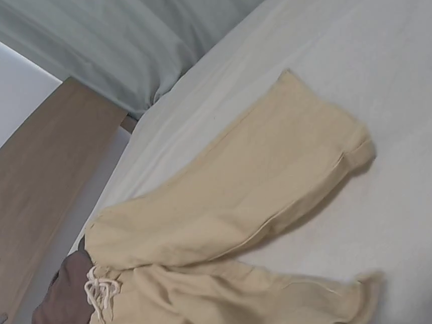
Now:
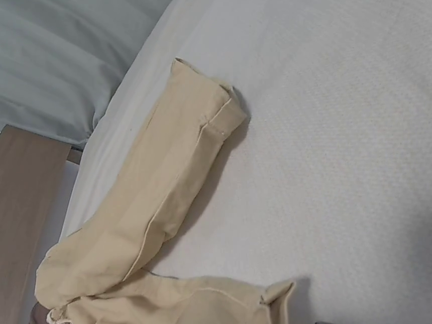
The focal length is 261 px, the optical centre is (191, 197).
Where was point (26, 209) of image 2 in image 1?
[72, 162]
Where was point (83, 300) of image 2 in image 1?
[155, 267]
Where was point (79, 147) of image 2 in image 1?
[134, 116]
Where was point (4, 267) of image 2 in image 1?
[38, 212]
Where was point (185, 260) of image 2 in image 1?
[281, 256]
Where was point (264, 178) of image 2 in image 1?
[382, 211]
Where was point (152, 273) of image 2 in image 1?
[238, 260]
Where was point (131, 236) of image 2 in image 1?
[243, 226]
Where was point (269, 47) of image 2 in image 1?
[396, 99]
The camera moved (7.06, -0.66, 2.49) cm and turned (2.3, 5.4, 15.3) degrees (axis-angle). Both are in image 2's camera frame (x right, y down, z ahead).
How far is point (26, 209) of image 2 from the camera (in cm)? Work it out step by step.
Match in image 1: (72, 162)
Lens distortion: too large to triangulate
Estimated depth ≈ 105.2 cm
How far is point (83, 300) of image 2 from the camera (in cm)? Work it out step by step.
Match in image 1: (155, 267)
Lens distortion: too large to triangulate
Estimated depth ≈ 24.8 cm
